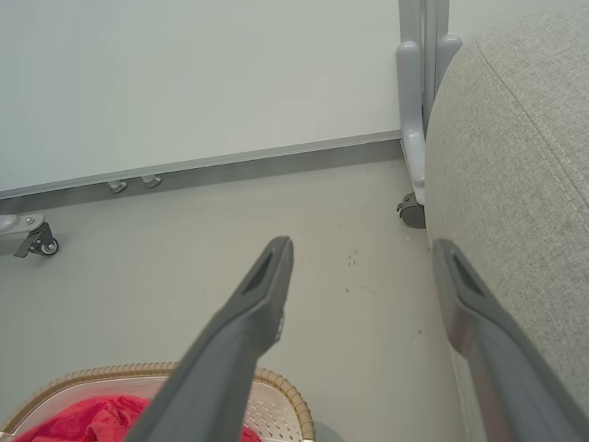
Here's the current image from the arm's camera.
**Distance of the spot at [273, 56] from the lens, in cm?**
Around 60 cm.

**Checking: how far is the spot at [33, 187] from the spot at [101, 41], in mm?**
Around 419 mm.

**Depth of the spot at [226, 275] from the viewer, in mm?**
Around 617 mm.

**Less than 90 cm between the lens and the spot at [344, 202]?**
Yes.

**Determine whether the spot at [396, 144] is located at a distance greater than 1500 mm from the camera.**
No.

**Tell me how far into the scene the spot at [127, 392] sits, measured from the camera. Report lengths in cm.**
Around 37 cm.

